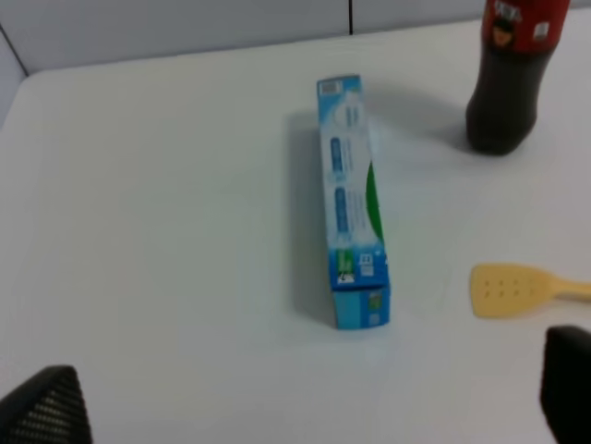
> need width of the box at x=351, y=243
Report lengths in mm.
42 mm
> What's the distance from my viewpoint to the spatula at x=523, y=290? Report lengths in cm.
45.1 cm
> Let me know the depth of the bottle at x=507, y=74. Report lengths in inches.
18.6 in
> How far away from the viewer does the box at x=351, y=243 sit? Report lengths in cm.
41.9 cm
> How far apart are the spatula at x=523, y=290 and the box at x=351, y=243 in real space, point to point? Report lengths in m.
0.148 m
